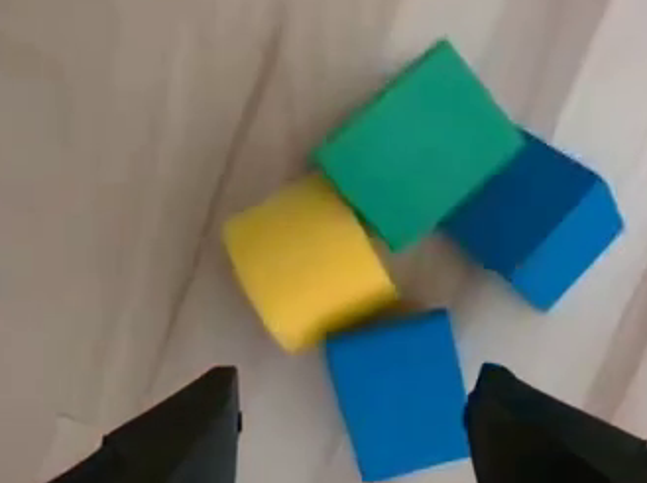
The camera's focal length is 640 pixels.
If crop_x is updated from the yellow cube near (x=305, y=258)'s center x to the green cube near (x=413, y=142)'s center x, does the crop move toward the right or left?
Answer:
Right
Is pulling the yellow cube near (x=305, y=258) to the right in the photo a way to move it away from the green cube near (x=413, y=142)?
Answer:
No
